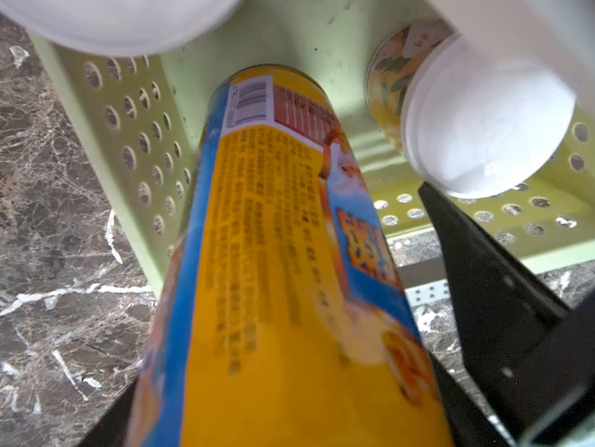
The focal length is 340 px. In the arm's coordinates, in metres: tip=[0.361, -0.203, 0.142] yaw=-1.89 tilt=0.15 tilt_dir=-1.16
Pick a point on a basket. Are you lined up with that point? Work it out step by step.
Basket: at (132, 133)
Spot straight below the gripper: (272, 182)
Offset right in the image ≈ -0.057 m
Offset up in the image ≈ 0.048 m
Image right, in the arm's axes = (cos(yaw), sin(yaw)) = (cos(-1.89), sin(-1.89)) = (-0.314, -0.949)
Image up, in the arm's axes = (-sin(yaw), cos(yaw)) = (0.949, -0.314)
Move = offset right × image right + offset up × image up = -0.057 × (-0.314, -0.949) + 0.048 × (0.949, -0.314) = (0.063, 0.039) m
Goal = tip + move = (0.361, -0.203) + (0.063, 0.039) = (0.424, -0.164) m
Length of the move = √(0.063² + 0.039²) = 0.074 m
Lined up (within 0.02 m)? 0.074 ≥ 0.02, so no
